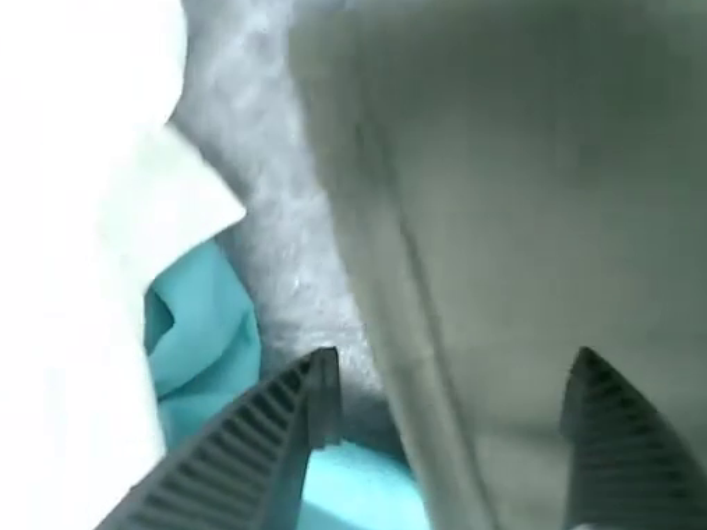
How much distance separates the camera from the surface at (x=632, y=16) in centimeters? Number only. 15.6
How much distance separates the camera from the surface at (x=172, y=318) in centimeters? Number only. 15.8
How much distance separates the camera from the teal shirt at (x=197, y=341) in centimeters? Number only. 15.3
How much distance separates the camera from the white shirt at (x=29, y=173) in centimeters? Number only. 13.5
